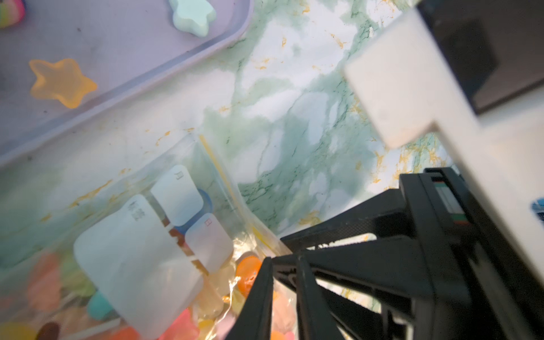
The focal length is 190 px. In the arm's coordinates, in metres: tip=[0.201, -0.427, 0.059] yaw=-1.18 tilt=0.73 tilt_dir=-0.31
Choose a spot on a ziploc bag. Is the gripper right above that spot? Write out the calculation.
Ziploc bag: pixel (150, 272)
Spot straight below the gripper: (249, 240)
Gap right in the picture ≈ -0.057 m
Gap up in the picture ≈ 0.002 m
Picture right, in the arm's axes = (cos(yaw), sin(yaw)) = (cos(-1.18), sin(-1.18)) = (0.381, -0.925)
Picture up, in the arm's axes = (-sin(yaw), cos(yaw)) = (0.925, 0.381)
Move = gap right * picture right + gap up * picture up = -0.057 * (0.381, -0.925) + 0.002 * (0.925, 0.381) = (-0.020, 0.053) m
Goal = tip + move = (0.201, -0.427) + (-0.020, 0.053) = (0.181, -0.374) m
Length of the move = sqrt((-0.020)^2 + 0.053^2) = 0.057 m
Lined up (within 0.02 m)? 0.057 >= 0.02, so no
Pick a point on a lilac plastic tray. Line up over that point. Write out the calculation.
Lilac plastic tray: pixel (121, 38)
Spot straight below the gripper: (249, 240)
Gap right in the picture ≈ -0.073 m
Gap up in the picture ≈ 0.111 m
Picture right, in the arm's axes = (cos(yaw), sin(yaw)) = (cos(-1.18), sin(-1.18)) = (0.381, -0.925)
Picture up, in the arm's axes = (-sin(yaw), cos(yaw)) = (0.925, 0.381)
Move = gap right * picture right + gap up * picture up = -0.073 * (0.381, -0.925) + 0.111 * (0.925, 0.381) = (0.075, 0.110) m
Goal = tip + move = (0.201, -0.427) + (0.075, 0.110) = (0.276, -0.317) m
Length of the move = sqrt(0.075^2 + 0.110^2) = 0.133 m
Lined up before the move (within 0.02 m)? 0.133 >= 0.02, so no
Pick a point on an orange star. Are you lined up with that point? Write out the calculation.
Orange star: pixel (61, 83)
Spot straight below the gripper: (249, 240)
Gap right in the picture ≈ -0.093 m
Gap up in the picture ≈ 0.083 m
Picture right, in the arm's axes = (cos(yaw), sin(yaw)) = (cos(-1.18), sin(-1.18)) = (0.381, -0.925)
Picture up, in the arm's axes = (-sin(yaw), cos(yaw)) = (0.925, 0.381)
Move = gap right * picture right + gap up * picture up = -0.093 * (0.381, -0.925) + 0.083 * (0.925, 0.381) = (0.041, 0.118) m
Goal = tip + move = (0.201, -0.427) + (0.041, 0.118) = (0.242, -0.309) m
Length of the move = sqrt(0.041^2 + 0.118^2) = 0.125 m
Lined up (within 0.02 m)? 0.125 >= 0.02, so no
